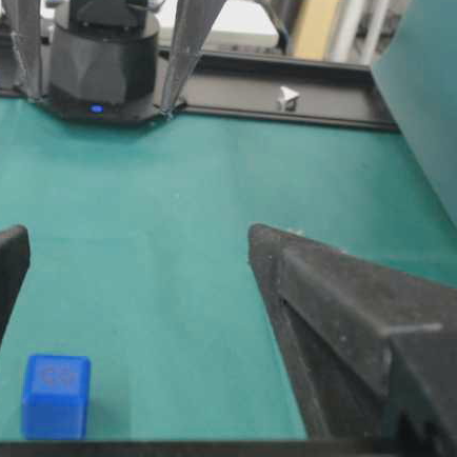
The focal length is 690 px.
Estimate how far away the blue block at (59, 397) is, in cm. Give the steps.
Actual size ~ 3.8 cm
Endpoints: (22, 396), (88, 399)
Apparent size = sqrt((88 - 22)**2 + (399 - 396)**2) = 66 px
Depth = focal length * actual size / apparent size = 690 * 3.8 / 66 = 39.7 cm
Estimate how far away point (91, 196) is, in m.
0.628
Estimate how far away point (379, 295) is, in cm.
10.2
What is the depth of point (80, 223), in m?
0.595
